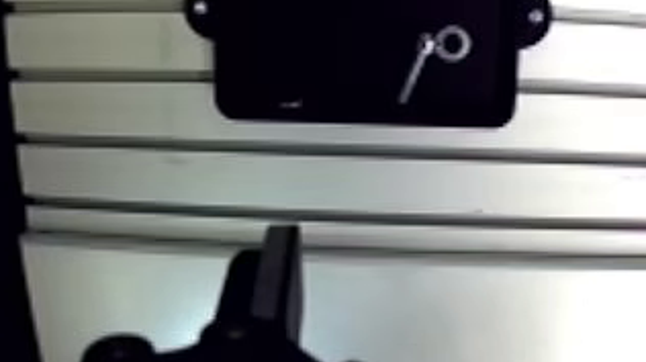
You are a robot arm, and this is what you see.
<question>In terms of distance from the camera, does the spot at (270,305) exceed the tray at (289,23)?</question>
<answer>No.</answer>
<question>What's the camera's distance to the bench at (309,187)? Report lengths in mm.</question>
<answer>556 mm, roughly.</answer>
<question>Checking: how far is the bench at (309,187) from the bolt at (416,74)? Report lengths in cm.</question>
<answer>About 11.2 cm.</answer>
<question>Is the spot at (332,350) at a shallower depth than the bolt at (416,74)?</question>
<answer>No.</answer>
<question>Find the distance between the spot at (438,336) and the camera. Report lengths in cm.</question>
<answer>It's about 57.9 cm away.</answer>
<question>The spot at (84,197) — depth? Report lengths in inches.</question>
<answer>That's 22.7 in.</answer>
